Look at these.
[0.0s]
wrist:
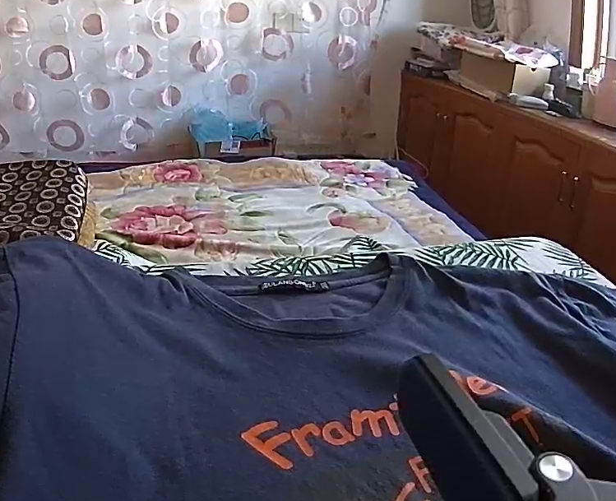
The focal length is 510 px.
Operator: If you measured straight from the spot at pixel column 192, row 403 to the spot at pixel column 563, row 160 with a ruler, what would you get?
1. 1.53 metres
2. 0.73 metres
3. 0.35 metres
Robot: 1. 1.53 metres
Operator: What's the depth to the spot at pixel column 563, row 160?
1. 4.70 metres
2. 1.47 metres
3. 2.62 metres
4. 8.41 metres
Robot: 2. 1.47 metres
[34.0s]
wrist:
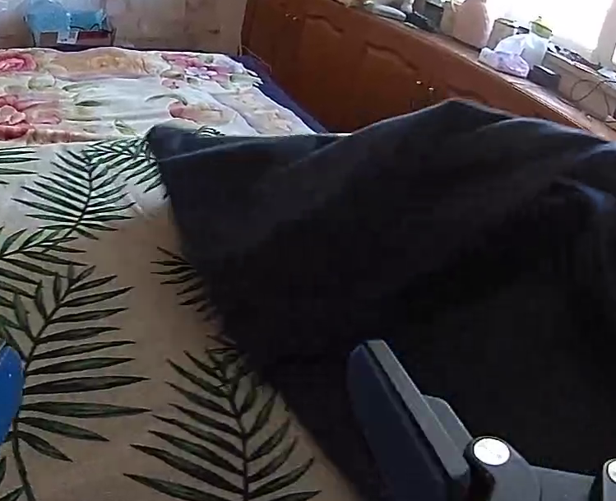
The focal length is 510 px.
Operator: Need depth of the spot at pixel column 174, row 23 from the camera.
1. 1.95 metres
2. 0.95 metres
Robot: 1. 1.95 metres
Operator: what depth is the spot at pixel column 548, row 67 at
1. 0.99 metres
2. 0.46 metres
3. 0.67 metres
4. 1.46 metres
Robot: 4. 1.46 metres
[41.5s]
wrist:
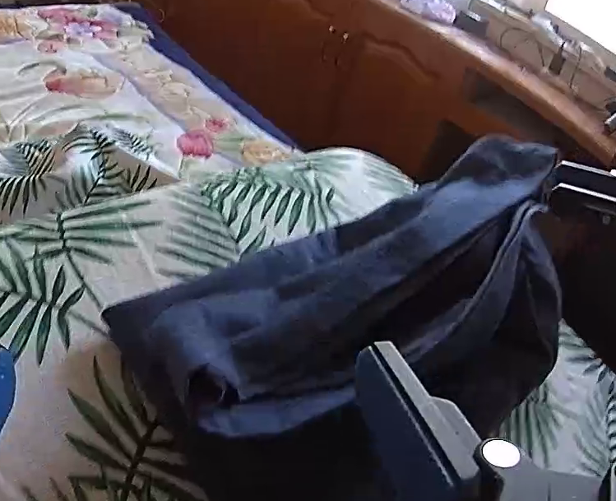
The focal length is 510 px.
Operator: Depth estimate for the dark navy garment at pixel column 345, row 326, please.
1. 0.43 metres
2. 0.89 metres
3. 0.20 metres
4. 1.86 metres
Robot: 3. 0.20 metres
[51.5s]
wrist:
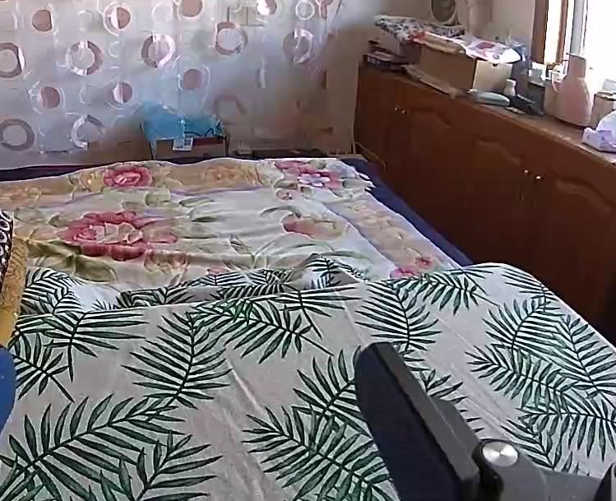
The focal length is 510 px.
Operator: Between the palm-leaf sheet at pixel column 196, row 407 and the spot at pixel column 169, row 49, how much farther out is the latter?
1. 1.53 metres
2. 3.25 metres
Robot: 1. 1.53 metres
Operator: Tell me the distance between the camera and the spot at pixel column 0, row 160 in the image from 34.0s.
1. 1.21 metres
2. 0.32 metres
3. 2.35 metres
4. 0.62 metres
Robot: 2. 0.32 metres
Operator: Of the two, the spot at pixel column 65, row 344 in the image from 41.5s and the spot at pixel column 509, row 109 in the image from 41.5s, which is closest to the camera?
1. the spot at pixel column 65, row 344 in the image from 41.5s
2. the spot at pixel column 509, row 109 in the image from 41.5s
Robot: 1. the spot at pixel column 65, row 344 in the image from 41.5s
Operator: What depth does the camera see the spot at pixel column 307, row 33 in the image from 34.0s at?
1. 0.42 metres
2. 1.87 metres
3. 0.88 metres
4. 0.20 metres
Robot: 2. 1.87 metres
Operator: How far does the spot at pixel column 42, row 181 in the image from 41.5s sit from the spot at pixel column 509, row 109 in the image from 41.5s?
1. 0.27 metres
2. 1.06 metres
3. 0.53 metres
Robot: 2. 1.06 metres
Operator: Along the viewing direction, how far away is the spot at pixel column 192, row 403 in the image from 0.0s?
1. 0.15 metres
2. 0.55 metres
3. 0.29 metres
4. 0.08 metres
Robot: 3. 0.29 metres
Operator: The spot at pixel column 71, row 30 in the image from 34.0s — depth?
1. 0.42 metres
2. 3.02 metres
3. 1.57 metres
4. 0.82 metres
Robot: 3. 1.57 metres
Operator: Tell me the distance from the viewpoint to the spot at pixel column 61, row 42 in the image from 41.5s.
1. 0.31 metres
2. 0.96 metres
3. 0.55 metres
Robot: 2. 0.96 metres
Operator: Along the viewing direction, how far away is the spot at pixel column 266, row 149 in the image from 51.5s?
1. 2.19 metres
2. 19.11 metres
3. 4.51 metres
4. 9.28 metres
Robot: 1. 2.19 metres
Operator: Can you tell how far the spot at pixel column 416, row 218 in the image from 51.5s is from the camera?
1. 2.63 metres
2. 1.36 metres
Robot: 2. 1.36 metres
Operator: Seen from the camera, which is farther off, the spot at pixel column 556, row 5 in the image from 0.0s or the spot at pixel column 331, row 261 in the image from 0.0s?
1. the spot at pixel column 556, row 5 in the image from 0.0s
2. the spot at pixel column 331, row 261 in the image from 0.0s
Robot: 1. the spot at pixel column 556, row 5 in the image from 0.0s
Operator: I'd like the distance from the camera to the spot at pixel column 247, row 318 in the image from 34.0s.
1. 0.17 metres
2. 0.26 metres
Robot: 2. 0.26 metres
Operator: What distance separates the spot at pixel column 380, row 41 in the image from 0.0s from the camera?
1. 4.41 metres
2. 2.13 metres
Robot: 2. 2.13 metres
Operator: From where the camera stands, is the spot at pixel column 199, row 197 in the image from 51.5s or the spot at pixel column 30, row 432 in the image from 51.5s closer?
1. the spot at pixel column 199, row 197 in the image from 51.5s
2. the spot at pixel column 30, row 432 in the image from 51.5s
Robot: 2. the spot at pixel column 30, row 432 in the image from 51.5s
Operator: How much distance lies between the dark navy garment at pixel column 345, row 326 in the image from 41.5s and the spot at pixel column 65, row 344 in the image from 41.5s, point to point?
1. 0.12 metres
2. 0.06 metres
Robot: 1. 0.12 metres
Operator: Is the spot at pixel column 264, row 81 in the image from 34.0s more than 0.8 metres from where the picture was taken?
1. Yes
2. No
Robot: 1. Yes
